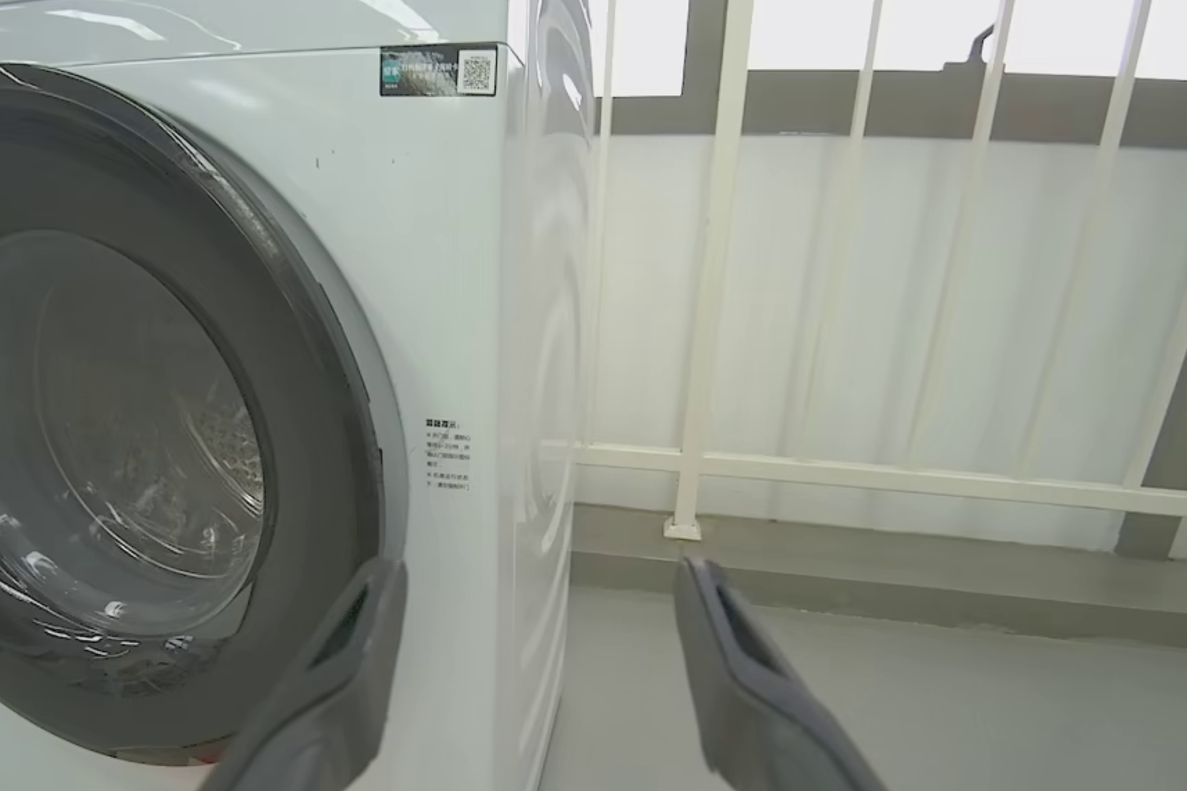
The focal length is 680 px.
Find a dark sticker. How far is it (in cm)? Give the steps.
Position in the image: (436, 68)
Edge pixels: (380, 69), (496, 69)
Size in pixels = 496 − 380 = 116 px
Real size ≈ 6.5 cm
Depth = focal length × real size ÷ size in pixels = 680 × 6.5 ÷ 116 = 38.1 cm
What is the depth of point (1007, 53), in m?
1.001
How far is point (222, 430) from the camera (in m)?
0.493
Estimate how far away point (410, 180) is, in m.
0.384
